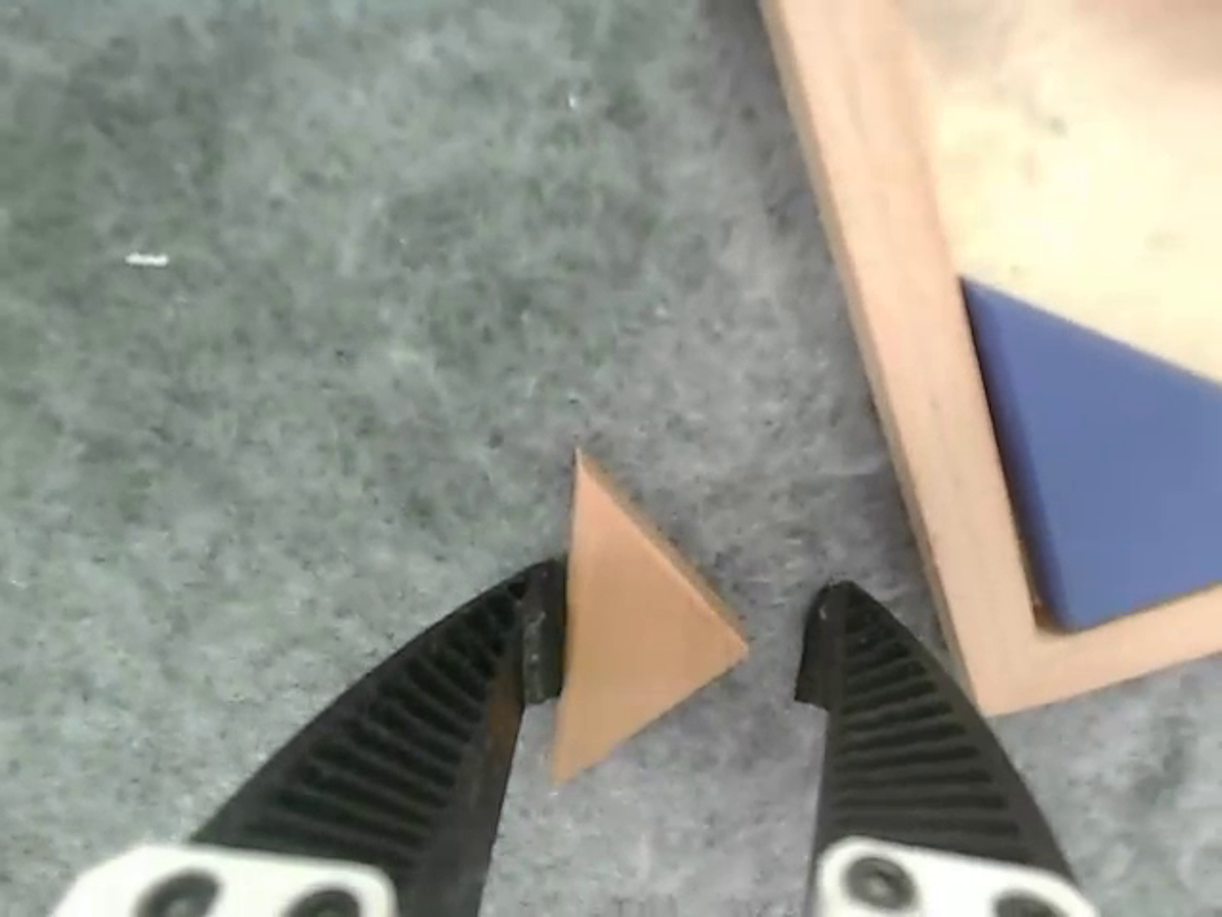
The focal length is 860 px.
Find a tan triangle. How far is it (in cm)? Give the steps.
Pixel: (627, 633)
Edge pixels: (567, 615), (736, 628)
Size in pixels = sqrt((736 - 567)^2 + (628 - 615)^2) = 169 px
Real size ≈ 2.2 cm
Distance from the camera = focal length * real size / size in pixels = 860 * 2.2 / 169 = 11.2 cm
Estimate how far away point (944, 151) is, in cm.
9.3
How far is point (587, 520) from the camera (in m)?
0.106
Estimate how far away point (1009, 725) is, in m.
0.126
